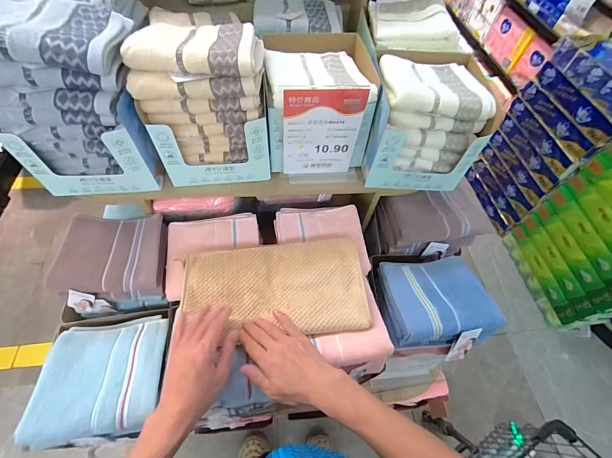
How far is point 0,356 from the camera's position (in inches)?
58.56

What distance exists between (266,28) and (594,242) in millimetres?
1646

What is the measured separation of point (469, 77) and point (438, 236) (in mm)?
324

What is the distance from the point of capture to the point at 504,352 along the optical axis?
5.174ft

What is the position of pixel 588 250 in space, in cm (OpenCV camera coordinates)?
(131.8, 9.9, 138.3)

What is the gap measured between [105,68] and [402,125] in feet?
1.556

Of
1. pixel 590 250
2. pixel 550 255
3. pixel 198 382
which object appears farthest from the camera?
pixel 550 255

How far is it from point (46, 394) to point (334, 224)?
0.579 metres

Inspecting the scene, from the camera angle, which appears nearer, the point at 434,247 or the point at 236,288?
the point at 236,288

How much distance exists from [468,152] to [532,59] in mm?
1923

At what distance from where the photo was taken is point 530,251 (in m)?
1.733

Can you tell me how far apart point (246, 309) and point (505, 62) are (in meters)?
2.491

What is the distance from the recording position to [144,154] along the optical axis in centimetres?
55.2

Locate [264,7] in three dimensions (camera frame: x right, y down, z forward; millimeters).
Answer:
(-94, -502, 671)

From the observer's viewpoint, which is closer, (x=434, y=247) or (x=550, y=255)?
(x=434, y=247)

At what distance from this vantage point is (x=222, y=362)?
440 mm

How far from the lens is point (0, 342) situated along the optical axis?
4.968ft

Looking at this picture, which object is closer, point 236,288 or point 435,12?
point 236,288

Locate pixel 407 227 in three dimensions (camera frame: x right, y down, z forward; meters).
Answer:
(0.220, -0.003, 0.644)

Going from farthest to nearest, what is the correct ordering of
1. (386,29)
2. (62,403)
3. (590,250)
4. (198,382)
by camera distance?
(590,250) → (386,29) → (62,403) → (198,382)

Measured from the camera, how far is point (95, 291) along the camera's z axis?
1.790 ft

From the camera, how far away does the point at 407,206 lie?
650mm

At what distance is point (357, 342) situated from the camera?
0.513m
